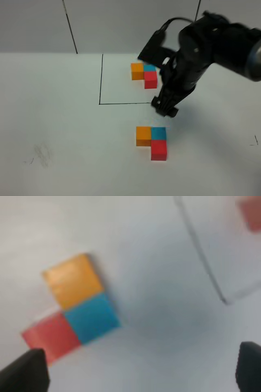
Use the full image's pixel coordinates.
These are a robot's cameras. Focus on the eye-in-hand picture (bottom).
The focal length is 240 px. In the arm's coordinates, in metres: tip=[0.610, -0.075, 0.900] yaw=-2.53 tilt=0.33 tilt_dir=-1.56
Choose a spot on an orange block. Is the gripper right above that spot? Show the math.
Orange block: pixel (72, 280)
Spot straight below the gripper: (112, 315)
Offset right in the picture ≈ -0.034 m
Offset up in the picture ≈ 0.031 m
Picture right, in the arm's axes = (cos(yaw), sin(yaw)) = (cos(-2.53), sin(-2.53)) = (-0.819, -0.574)
Picture up, in the arm's axes = (-sin(yaw), cos(yaw)) = (0.574, -0.819)
Move = offset right × picture right + offset up × picture up = -0.034 × (-0.819, -0.574) + 0.031 × (0.574, -0.819) = (0.046, -0.006) m
Goal = tip + move = (0.610, -0.075) + (0.046, -0.006) = (0.656, -0.081) m
Distance to move = √(0.046² + (-0.006)²) = 0.046 m
Lined up (within 0.02 m)? 0.046 ≥ 0.02, so no
